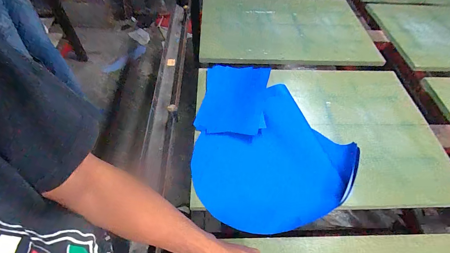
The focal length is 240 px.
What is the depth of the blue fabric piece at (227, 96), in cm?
77.6
